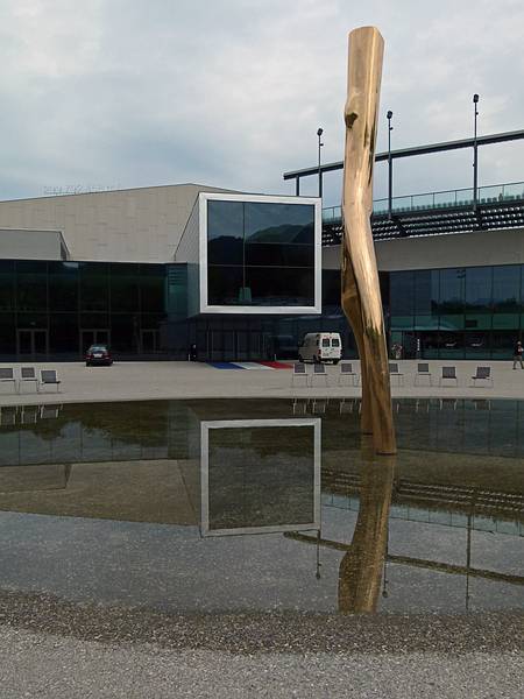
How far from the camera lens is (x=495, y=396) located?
748 inches

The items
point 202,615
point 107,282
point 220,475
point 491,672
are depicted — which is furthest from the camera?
point 107,282

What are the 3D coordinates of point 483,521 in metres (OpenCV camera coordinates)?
(2.27, 1.76, 6.32)

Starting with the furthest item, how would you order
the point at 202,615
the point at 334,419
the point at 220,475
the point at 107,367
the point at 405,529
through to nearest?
the point at 107,367
the point at 334,419
the point at 220,475
the point at 405,529
the point at 202,615

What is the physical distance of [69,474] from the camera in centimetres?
843

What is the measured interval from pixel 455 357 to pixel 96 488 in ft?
141

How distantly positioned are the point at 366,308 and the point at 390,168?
3701 cm

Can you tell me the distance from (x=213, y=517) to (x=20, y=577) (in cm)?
207

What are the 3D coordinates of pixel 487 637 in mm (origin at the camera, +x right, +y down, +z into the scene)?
(1427, 1826, 3906)

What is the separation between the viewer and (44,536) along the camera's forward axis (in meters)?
5.89

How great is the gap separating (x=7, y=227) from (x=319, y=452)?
49.9 metres

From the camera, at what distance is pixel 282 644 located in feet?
12.5

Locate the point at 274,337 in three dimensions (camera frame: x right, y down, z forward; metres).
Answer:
(0.91, -0.91, 46.03)

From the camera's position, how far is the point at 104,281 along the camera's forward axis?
4325 cm

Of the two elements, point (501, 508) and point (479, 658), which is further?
point (501, 508)

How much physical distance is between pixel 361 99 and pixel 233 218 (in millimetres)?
24309

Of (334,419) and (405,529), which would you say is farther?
(334,419)

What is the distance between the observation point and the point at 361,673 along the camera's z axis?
3477 mm

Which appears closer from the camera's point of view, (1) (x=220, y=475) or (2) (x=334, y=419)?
(1) (x=220, y=475)

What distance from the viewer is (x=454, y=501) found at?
7.06 m

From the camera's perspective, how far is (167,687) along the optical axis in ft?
10.9

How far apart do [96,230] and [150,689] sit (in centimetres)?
5316

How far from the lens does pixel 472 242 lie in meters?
47.0
